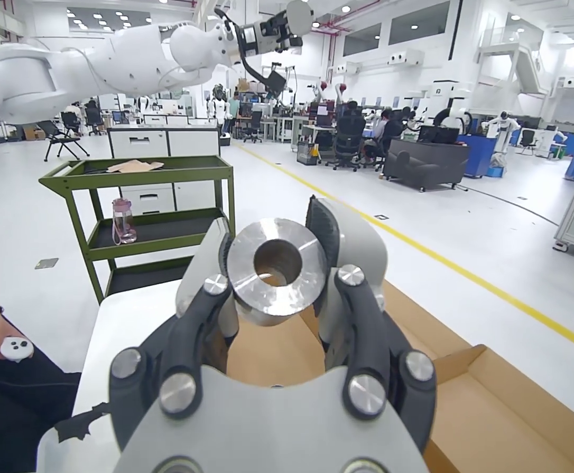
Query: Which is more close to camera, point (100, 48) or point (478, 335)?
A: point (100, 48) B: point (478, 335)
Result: A
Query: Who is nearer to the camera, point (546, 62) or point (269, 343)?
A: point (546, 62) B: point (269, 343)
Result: B
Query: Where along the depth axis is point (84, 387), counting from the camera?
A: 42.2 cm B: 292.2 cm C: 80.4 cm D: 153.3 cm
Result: A
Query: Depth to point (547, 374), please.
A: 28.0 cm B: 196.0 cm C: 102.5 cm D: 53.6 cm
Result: C
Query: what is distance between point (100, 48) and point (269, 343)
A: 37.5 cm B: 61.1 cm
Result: B
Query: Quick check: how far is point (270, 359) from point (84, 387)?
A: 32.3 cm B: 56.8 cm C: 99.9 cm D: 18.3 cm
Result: A
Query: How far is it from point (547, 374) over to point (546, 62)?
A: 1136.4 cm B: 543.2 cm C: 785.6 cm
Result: B
